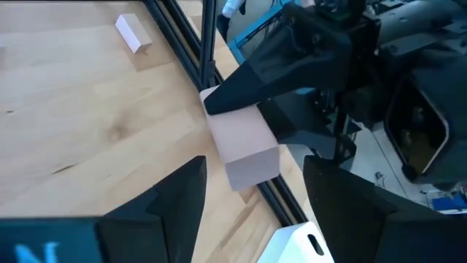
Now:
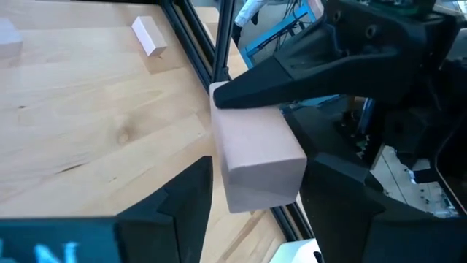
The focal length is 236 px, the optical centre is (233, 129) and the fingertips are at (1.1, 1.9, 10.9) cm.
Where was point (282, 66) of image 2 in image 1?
[254, 72]
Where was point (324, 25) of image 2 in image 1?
[285, 27]
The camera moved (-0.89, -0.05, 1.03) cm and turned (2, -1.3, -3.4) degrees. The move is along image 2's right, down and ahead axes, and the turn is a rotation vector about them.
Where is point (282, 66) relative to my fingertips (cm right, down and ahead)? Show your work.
Same point in image 1: (254, 72)
Lens distortion: small
With the camera's turn undone = (254, 72) rotated by (-2, 1.3, 3.4) degrees = (262, 82)
Shift in x = 262 - 282 = -20 px
Pixels from centre = 262 - 233 = 29 px
Depth = (focal length * move right - pixels from centre * move ahead) / shift = (236 * (-0.89) - 29 * 1.03) / (-20) = (-210.04 - 29.87) / (-20) = -239.91 / (-20) = 12.0 cm
Right of the camera = (x - centre x) * depth / focal length = (282 - 233) * 12.0 / 236 = 2.5 cm
Down from the camera = (y - centre y) * depth / focal length = (66 - 129) * 12.0 / 236 = -3.2 cm
From the fingertips = (right, down, depth) - fingertips = (2.5, -3.2, 12.0) - (1.1, 1.9, 10.9) = (1.4, -5.1, 1.1) cm
Would the fingertips close on that exact spot? no
